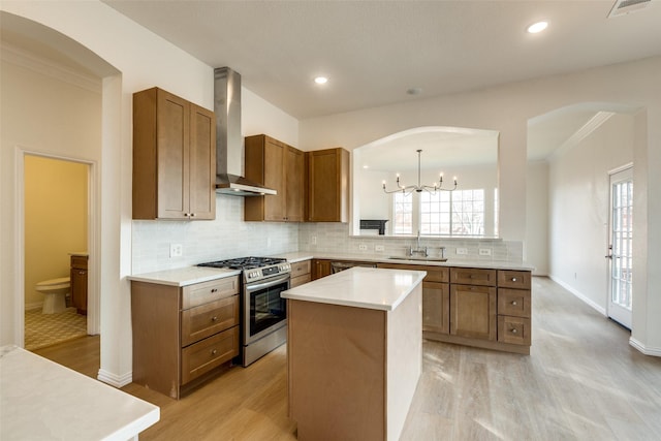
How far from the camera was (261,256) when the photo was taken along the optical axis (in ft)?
13.4

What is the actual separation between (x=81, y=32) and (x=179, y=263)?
1.95 metres

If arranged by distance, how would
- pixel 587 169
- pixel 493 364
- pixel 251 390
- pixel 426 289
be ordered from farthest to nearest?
1. pixel 587 169
2. pixel 426 289
3. pixel 493 364
4. pixel 251 390

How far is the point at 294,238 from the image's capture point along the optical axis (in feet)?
15.9

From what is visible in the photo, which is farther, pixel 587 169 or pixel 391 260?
pixel 587 169

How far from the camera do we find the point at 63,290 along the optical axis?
4441mm

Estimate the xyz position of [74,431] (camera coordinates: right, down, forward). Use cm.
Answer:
(-51, 42, 62)

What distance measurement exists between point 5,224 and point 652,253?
6363 millimetres

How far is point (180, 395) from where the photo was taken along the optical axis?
235 cm

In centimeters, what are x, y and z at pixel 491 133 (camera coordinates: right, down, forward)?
(197, -106, 379)

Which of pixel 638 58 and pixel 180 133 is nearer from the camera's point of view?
pixel 180 133

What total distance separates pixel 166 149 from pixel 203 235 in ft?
3.44

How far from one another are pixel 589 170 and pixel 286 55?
5.31 m

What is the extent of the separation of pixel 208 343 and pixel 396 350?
1577mm

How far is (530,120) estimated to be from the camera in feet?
11.6

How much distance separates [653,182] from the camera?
309 centimetres

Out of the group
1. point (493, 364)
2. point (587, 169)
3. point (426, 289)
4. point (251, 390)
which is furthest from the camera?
point (587, 169)

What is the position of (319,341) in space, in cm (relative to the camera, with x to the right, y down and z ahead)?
(-6, 70, 179)

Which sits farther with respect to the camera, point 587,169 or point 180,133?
point 587,169

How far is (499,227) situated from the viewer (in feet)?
11.9

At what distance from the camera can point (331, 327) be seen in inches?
69.5

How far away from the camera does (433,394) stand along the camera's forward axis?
2.42 meters

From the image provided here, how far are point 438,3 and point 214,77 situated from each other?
7.55ft
